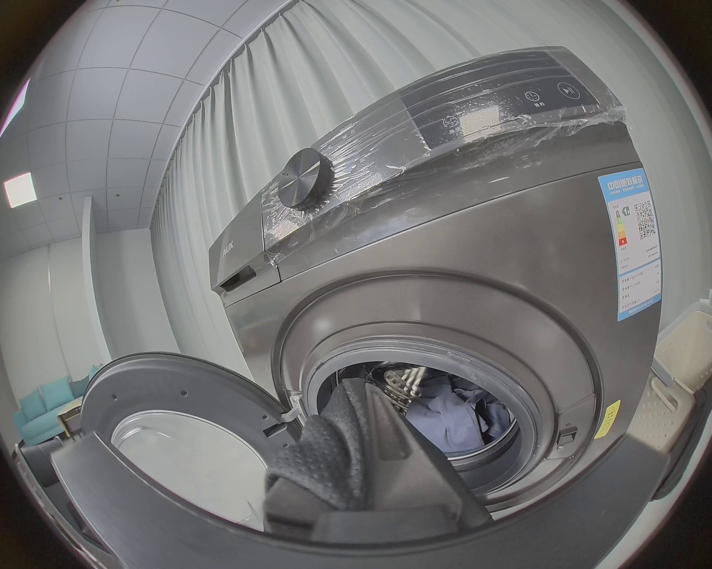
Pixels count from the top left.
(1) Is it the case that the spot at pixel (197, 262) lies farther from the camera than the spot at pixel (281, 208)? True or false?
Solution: true
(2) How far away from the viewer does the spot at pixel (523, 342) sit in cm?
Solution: The distance between the lens and the spot at pixel (523, 342) is 12.2 centimetres.
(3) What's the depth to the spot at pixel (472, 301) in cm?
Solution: In camera coordinates, the spot at pixel (472, 301) has a depth of 13.6 centimetres.
